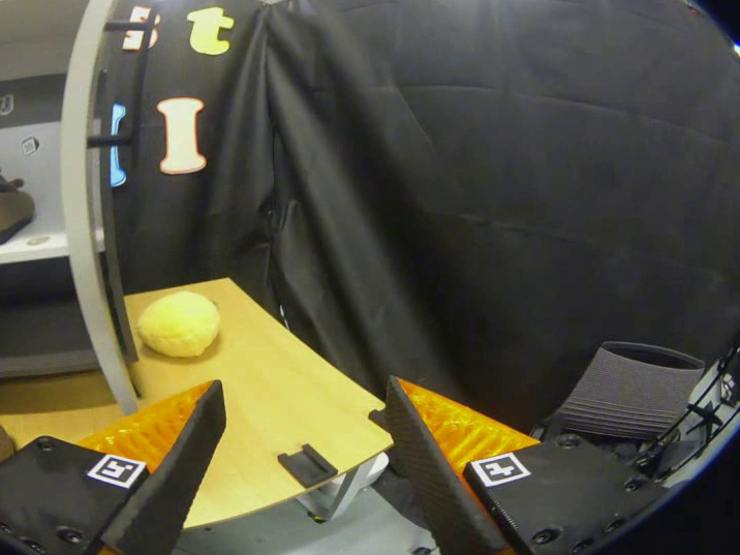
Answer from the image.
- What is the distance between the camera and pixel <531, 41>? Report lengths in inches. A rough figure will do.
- Around 20 inches.
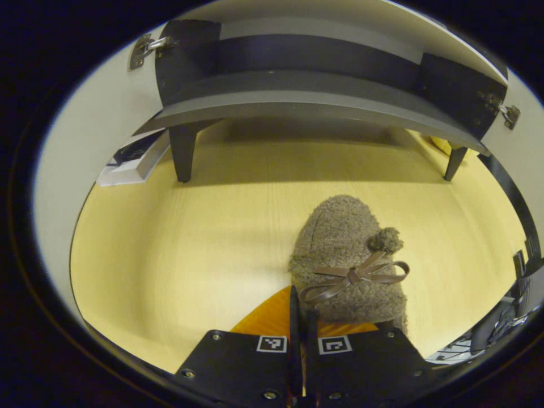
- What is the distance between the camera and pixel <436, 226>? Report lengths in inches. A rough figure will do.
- Around 6 inches.
